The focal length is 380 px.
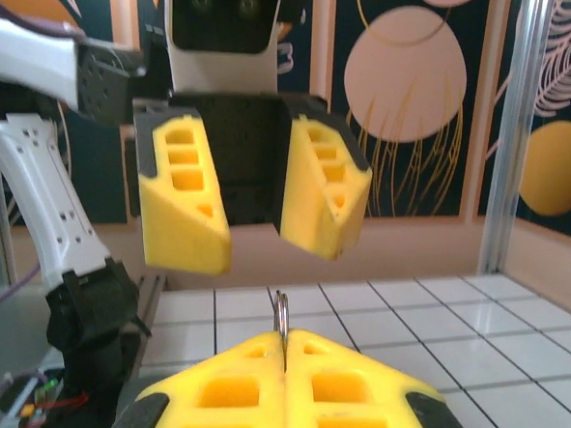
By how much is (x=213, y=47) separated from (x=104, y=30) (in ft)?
1.991

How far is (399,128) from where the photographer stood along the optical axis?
0.777 meters

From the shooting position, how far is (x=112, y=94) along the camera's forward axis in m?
0.261

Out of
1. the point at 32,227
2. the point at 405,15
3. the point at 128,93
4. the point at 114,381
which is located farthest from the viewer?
the point at 405,15

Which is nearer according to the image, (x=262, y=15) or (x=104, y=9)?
(x=262, y=15)

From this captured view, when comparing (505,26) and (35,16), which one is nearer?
(35,16)

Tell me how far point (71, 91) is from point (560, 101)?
811mm

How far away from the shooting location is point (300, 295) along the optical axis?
2.313 ft

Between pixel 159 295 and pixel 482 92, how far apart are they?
2.468 feet

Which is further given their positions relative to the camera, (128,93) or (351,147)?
(128,93)

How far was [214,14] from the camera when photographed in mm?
150

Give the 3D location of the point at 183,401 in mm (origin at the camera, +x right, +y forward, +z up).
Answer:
(-17, 62, -31)

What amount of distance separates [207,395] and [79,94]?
290mm

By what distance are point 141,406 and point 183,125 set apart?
0.108m

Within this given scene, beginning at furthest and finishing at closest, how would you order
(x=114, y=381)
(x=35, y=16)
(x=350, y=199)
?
(x=35, y=16)
(x=114, y=381)
(x=350, y=199)

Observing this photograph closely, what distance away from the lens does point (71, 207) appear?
1.359 feet

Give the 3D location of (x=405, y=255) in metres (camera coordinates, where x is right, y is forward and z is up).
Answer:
(0.263, 0.844, -0.091)

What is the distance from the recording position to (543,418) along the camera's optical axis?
0.432 metres

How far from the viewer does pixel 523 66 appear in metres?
0.763

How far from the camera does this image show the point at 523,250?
816 millimetres

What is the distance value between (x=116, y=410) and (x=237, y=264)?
0.385 m

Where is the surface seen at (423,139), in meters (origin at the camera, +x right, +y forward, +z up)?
(0.285, 0.792, 0.154)

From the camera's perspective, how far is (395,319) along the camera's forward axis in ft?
2.071
